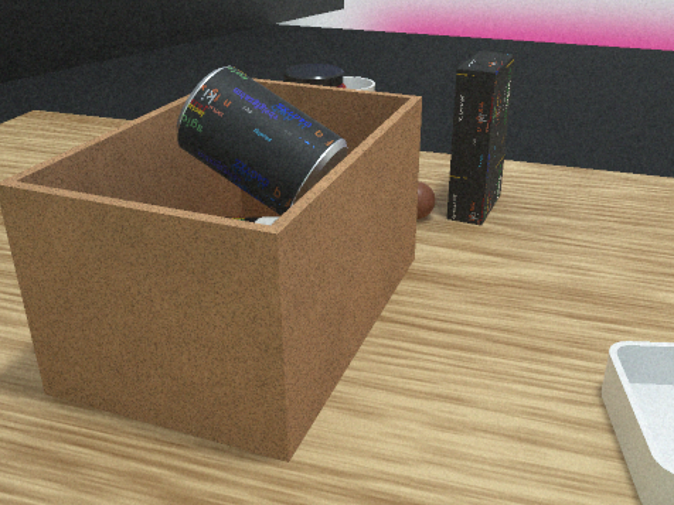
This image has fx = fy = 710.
Q: Given the box at pixel (479, 136) and the can at pixel (256, 139), return the one closer to the camera.
A: That would be the can.
Q: Given the spot at (258, 197) and the spot at (214, 316), return the one closer to the camera.
A: That would be the spot at (214, 316).
Q: Given the spot at (132, 166) and the spot at (92, 323), return the one closer to the camera.
A: That would be the spot at (92, 323).
